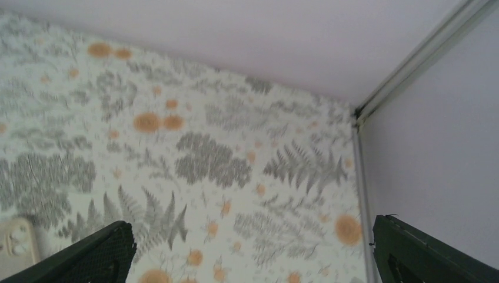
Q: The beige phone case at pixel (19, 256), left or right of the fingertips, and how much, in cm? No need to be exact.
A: 27 centimeters left.
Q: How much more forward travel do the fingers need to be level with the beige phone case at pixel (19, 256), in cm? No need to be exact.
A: 13 centimeters.
